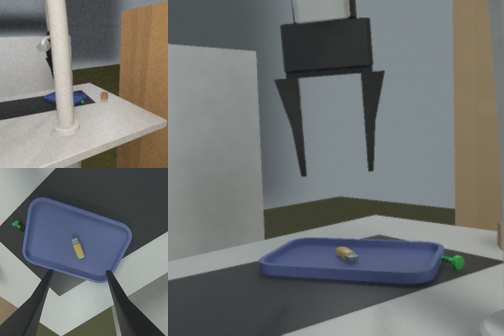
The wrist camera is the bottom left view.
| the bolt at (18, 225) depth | 25cm |
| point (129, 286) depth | 32cm |
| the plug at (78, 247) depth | 26cm |
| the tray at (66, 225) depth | 26cm |
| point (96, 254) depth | 28cm |
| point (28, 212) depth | 24cm |
